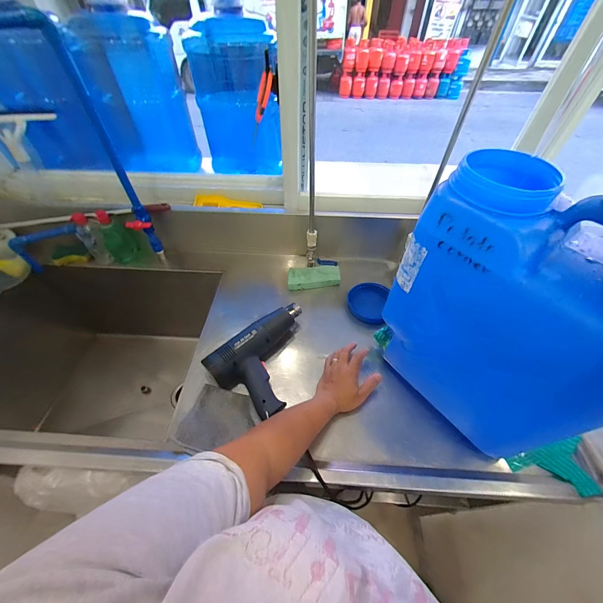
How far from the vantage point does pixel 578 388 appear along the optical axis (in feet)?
1.031

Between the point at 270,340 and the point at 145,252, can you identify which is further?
the point at 145,252

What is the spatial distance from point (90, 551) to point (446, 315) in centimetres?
43.0

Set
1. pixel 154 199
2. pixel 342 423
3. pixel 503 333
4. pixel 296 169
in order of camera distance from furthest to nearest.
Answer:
pixel 154 199 > pixel 296 169 > pixel 342 423 > pixel 503 333

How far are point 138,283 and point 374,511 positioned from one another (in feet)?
4.245

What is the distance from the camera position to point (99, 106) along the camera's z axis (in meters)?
0.775

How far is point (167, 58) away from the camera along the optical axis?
75.6cm

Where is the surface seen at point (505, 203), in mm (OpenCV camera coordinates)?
(249, -120, 332)

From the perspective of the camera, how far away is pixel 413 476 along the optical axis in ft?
1.552

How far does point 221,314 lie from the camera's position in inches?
27.94

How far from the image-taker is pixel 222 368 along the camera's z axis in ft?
1.801

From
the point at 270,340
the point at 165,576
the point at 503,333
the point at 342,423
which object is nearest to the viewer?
the point at 165,576

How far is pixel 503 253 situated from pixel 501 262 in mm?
11

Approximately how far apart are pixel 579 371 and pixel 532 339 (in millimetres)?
51

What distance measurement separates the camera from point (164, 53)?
0.746 metres

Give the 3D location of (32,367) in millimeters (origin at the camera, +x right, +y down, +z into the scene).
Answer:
(-817, 202, 826)

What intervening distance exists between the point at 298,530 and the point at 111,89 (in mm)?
1210

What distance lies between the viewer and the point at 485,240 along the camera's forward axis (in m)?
0.321

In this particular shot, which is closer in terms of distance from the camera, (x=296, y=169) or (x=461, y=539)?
(x=296, y=169)

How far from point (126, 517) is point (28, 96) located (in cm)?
111.5

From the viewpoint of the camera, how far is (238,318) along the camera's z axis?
70.4cm

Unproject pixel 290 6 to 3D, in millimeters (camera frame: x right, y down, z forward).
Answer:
(-19, -521, 480)

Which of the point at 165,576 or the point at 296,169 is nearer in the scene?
the point at 165,576
